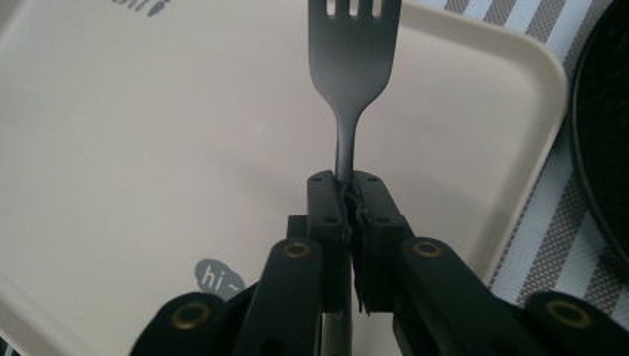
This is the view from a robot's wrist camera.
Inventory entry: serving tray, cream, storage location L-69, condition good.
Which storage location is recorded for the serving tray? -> Storage location L-69.
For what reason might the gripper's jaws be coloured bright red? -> The jaws are black, not red.
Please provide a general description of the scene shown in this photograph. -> A black robotic gripper holds a grey metal fork upright in the view above a cream-coloured tray with rounded corners. The tray rests on a striped surface, and part of a dark, curved object is visible at the right edge.
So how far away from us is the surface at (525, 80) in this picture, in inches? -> 6.4
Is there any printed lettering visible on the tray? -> Yes, there is lettering printed on the tray.
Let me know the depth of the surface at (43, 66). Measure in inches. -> 9.3
